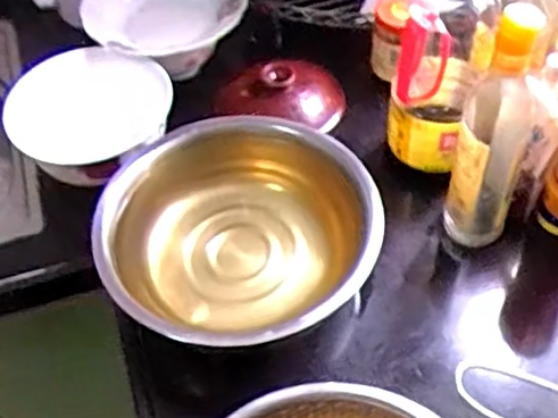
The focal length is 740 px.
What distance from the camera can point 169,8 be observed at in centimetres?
94.9

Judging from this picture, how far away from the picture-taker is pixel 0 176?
1.17 metres

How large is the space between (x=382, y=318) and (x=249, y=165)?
20.8 centimetres

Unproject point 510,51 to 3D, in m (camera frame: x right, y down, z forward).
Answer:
(0.182, -0.123, 0.583)

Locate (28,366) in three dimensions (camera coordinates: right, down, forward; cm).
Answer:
(-28.0, 17.6, 82.1)

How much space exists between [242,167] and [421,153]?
190 millimetres

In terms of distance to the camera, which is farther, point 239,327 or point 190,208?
point 190,208

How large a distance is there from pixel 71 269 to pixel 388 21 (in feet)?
1.48

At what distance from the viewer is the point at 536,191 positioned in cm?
73.0

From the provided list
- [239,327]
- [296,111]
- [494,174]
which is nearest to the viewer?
[239,327]

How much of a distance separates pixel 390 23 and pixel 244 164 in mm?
244

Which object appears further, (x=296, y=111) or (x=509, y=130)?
(x=296, y=111)

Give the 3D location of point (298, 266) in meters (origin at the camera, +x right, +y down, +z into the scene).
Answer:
(0.019, 0.057, 0.730)

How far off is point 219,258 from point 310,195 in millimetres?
121

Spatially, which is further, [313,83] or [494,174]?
[313,83]

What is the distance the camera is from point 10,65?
3.589 feet

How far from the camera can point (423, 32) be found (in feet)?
2.26

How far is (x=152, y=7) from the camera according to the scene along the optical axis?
949 mm

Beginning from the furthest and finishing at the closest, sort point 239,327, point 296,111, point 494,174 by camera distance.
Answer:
point 296,111 → point 494,174 → point 239,327

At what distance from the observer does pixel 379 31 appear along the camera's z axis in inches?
33.66

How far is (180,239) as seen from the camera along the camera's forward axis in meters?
0.73

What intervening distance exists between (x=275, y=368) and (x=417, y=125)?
28.0 centimetres

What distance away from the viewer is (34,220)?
2.773ft
